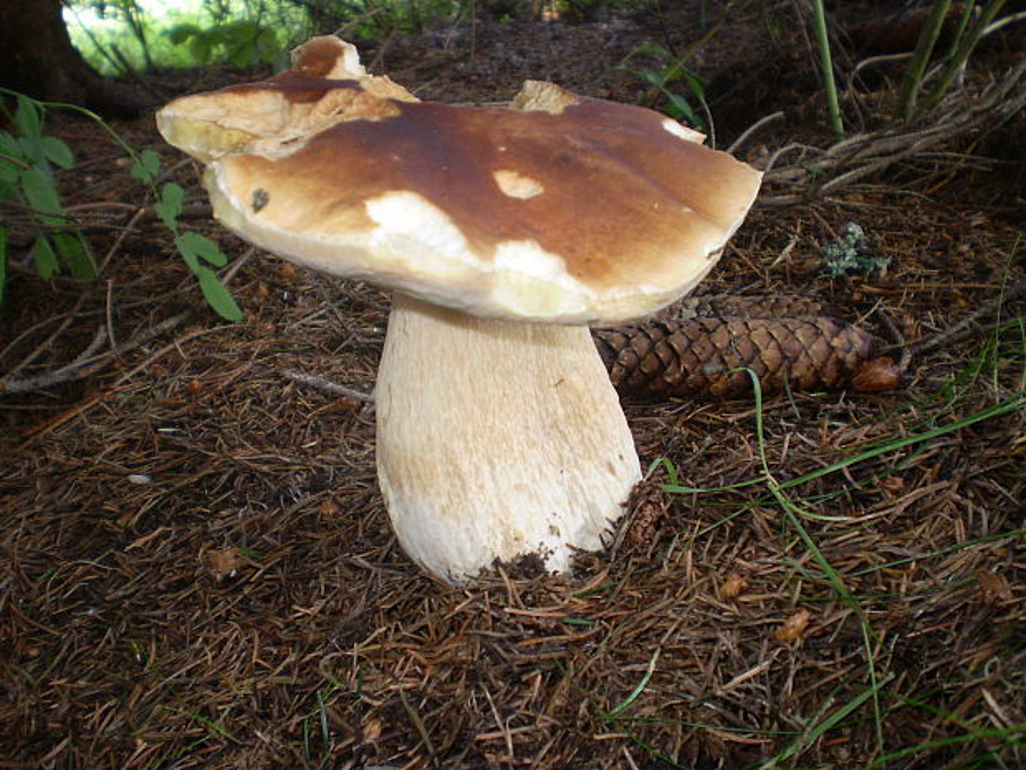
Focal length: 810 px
Please determine whether the mushroom stem @ (x=495, y=441) is closer to the camera than the brown pine cone @ (x=733, y=350). Answer yes or no.

yes

Does the camera see the surface at (x=762, y=537) at a greater distance than the surface at (x=275, y=235)? Answer yes or no.

yes

How far does the camera sit from the surface at (x=404, y=207)? (Unit: mm) A rough figure will do.

The surface at (x=404, y=207) is at a depth of 196 mm.

